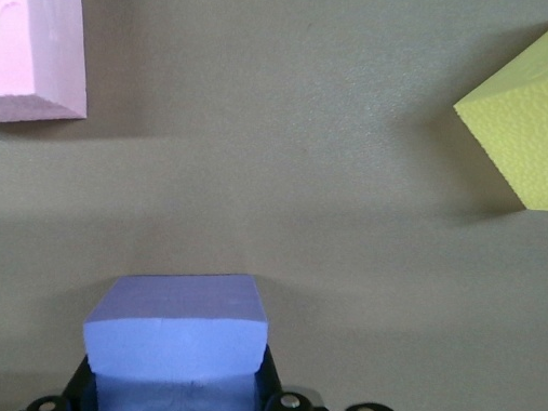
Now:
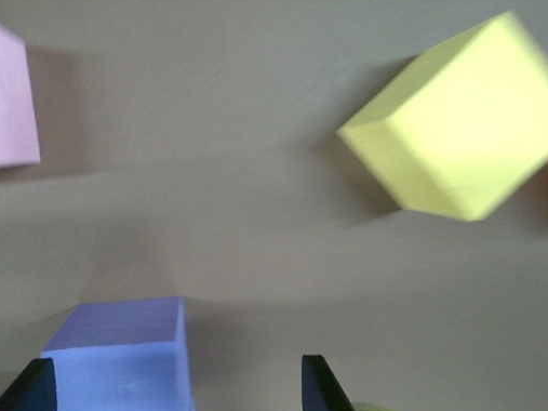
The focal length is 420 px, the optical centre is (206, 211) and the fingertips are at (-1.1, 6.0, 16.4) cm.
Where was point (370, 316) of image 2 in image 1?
[474, 340]
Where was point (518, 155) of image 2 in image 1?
out of view
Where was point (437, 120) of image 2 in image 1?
out of view
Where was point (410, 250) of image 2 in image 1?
[531, 261]
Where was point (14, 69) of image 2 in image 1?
out of view
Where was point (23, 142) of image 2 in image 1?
[70, 85]
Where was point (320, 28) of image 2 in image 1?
out of view
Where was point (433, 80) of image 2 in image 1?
out of view
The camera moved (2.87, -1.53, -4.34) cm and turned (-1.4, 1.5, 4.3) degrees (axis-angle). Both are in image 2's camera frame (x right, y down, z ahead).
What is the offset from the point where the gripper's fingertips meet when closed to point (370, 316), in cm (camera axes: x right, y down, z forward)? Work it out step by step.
In image 1: (474, 340)
Lens distortion: small
Without the rotation = (474, 340) rotated by (1.4, -1.5, -4.3) degrees = (465, 307)
Disparity in x = 465 - 370 = 95 px
Pixels from centre = 465 - 206 = 259 px
Depth = (focal length · move right - pixels from centre · move ahead) / disparity = (420 · 2.87 - 259 · (-4.34)) / 95 = (1205.4 - (-1124.06)) / 95 = 2329.46 / 95 = 24.5 cm
Right of the camera = (x - centre x) · depth / focal length = (370 - 206) · 24.5 / 420 = 9.6 cm
Down from the camera = (y - centre y) · depth / focal length = (316 - 211) · 24.5 / 420 = 6.1 cm
From the fingertips = (right, down, depth) - fingertips = (9.6, 6.1, 24.5) - (-1.1, 6.0, 16.4) = (10.7, 0.1, 8.1) cm
If I closed now, would that point be between the fingertips? no
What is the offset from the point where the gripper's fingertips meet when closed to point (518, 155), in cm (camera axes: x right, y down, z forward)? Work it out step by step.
In image 1: out of view, so can't triangulate
Depth by eye ≈ 17.5 cm
Right of the camera ≈ 13.2 cm
Down from the camera ≈ -2.4 cm
From the fingertips = (right, down, depth) - fingertips = (13.2, -2.4, 17.5) - (-1.1, 6.0, 16.4) = (14.3, -8.4, 1.1) cm
If I closed now, would that point be between the fingertips? no
